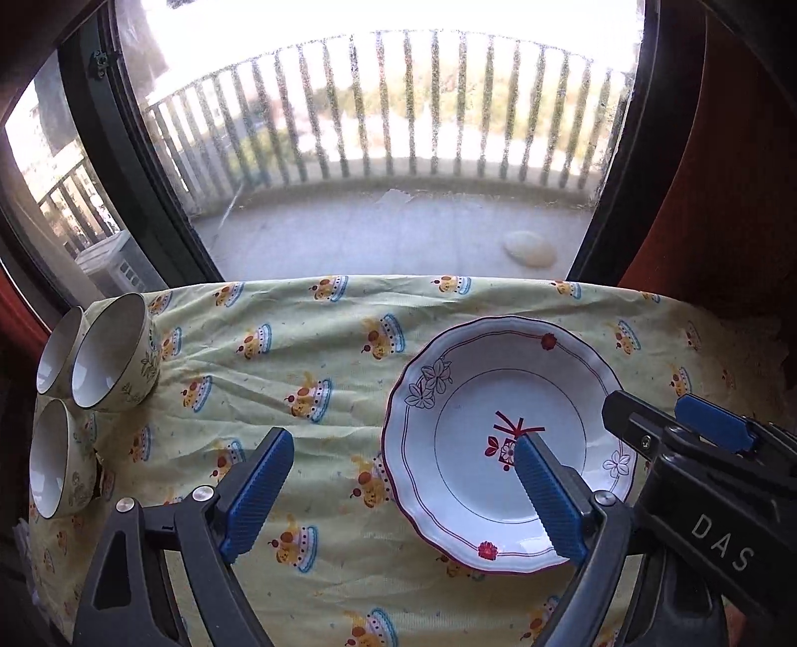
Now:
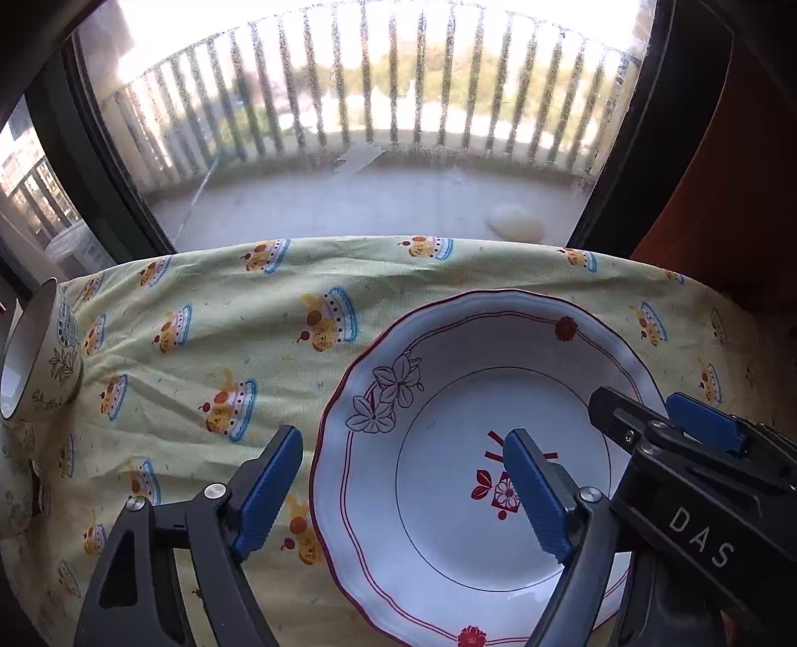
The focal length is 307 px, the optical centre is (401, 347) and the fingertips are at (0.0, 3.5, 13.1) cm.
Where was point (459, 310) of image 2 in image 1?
[475, 330]
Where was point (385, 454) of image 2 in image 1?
[428, 424]
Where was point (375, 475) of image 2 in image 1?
[422, 437]
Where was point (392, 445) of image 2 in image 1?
[432, 417]
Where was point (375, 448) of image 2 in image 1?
[422, 419]
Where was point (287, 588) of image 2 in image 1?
[353, 528]
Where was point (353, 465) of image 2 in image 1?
[409, 428]
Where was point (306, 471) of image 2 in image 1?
[372, 437]
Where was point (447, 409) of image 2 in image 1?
[468, 395]
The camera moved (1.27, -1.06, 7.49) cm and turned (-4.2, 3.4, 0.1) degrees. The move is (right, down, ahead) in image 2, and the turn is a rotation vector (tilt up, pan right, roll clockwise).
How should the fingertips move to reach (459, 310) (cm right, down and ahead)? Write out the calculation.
In image 1: (475, 330)
Lens distortion: small
Corrected for the turn = (475, 330) rotated by (4.2, -3.4, -0.1) degrees = (456, 308)
Shift in x = 456 − 459 = -3 px, too small to triangulate
Estimated depth ≈ 14.1 cm
Right of the camera = (x − centre x) × depth / focal length = (459 − 401) × 14.1 / 307 = 2.7 cm
Down from the camera = (y − centre y) × depth / focal length = (310 − 347) × 14.1 / 307 = -1.7 cm
Offset = (right, down, depth) − fingertips = (2.7, -1.7, 14.1) − (0.0, 3.5, 13.1) = (2.7, -5.2, 1.0) cm
Would the fingertips close on that exact spot? no
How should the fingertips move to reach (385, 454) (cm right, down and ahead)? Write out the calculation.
In image 1: (428, 424)
Lens distortion: small
Corrected for the turn = (428, 424) rotated by (4.2, -3.4, -0.1) degrees = (410, 400)
Shift in y = 400 − 454 = -54 px
Pixels from centre = 400 − 347 = 53 px
Depth = (focal length × move down − pixels from centre × move ahead) / shift = (307 × (-1.06) − 53 × 7.49) / (-54) = (-325.42 − 396.97) / (-54) = -722.39 / (-54) = 13.4 cm
Right of the camera ≈ -0.7 cm
Down from the camera ≈ 4.9 cm
Offset = (right, down, depth) − fingertips = (-0.7, 4.9, 13.4) − (0.0, 3.5, 13.1) = (-0.7, 1.4, 0.3) cm
Would the fingertips close on that exact spot? maybe
